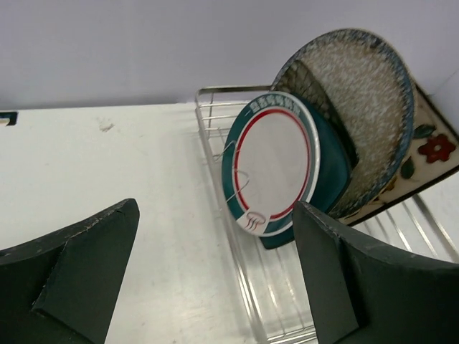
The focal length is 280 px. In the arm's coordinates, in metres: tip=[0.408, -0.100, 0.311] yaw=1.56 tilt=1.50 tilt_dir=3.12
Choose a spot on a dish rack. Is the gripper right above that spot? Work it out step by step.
Dish rack: at (270, 275)
Where the gripper would land: (180, 308)
Error right in the picture ≈ 0.135 m
Error up in the picture ≈ 0.052 m
Picture right, in the arm's axes = (cos(yaw), sin(yaw)) = (cos(1.56), sin(1.56)) = (0.011, 1.000)
Picture up, in the arm's axes = (-sin(yaw), cos(yaw)) = (-1.000, 0.011)
Move = error right × picture right + error up × picture up = 0.135 × (0.011, 1.000) + 0.052 × (-1.000, 0.011) = (-0.051, 0.136) m
Goal = tip + move = (0.408, -0.100) + (-0.051, 0.136) = (0.357, 0.036) m
Length of the move = √((-0.051)² + 0.136²) = 0.145 m
Lined up (within 0.02 m)? 0.145 ≥ 0.02, so no
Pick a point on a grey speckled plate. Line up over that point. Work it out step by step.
Grey speckled plate: at (362, 74)
Where the gripper would land: (180, 308)
Error right in the picture ≈ 0.202 m
Error up in the picture ≈ 0.251 m
Picture right, in the arm's axes = (cos(yaw), sin(yaw)) = (cos(1.56), sin(1.56)) = (0.011, 1.000)
Picture up, in the arm's axes = (-sin(yaw), cos(yaw)) = (-1.000, 0.011)
Move = error right × picture right + error up × picture up = 0.202 × (0.011, 1.000) + 0.251 × (-1.000, 0.011) = (-0.249, 0.205) m
Goal = tip + move = (0.408, -0.100) + (-0.249, 0.205) = (0.159, 0.105) m
Length of the move = √((-0.249)² + 0.205²) = 0.323 m
Already lined up (within 0.02 m)? 0.323 ≥ 0.02, so no
